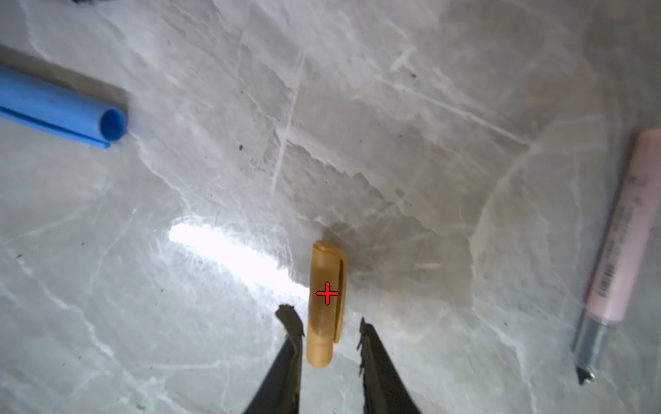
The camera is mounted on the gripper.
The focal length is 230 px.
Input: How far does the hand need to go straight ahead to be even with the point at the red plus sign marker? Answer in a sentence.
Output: I'd say 1.4 centimeters.
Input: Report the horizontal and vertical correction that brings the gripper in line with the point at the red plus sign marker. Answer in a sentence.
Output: Move the gripper 0.0 centimeters to the right and 0.9 centimeters up.
